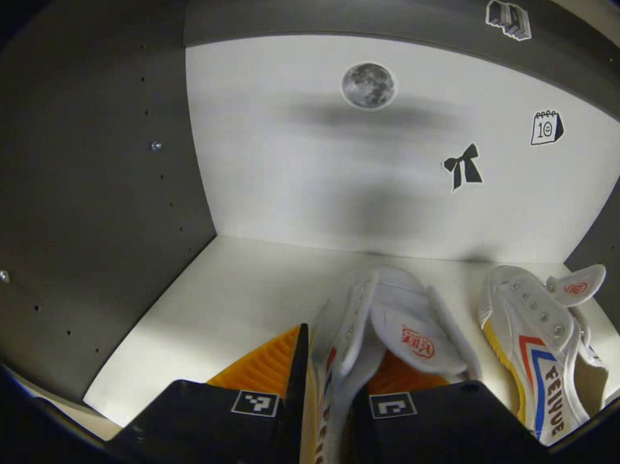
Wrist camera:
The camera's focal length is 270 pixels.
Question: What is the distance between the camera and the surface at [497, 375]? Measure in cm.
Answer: ~12.9 cm

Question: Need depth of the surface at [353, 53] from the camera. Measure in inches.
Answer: ~5.2 in

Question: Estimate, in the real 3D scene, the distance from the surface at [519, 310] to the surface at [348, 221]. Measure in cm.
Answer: ~18.0 cm

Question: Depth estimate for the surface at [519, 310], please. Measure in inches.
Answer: ~5.4 in

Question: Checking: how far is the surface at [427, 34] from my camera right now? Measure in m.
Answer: ~0.110 m

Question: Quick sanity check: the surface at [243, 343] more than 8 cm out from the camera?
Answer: yes

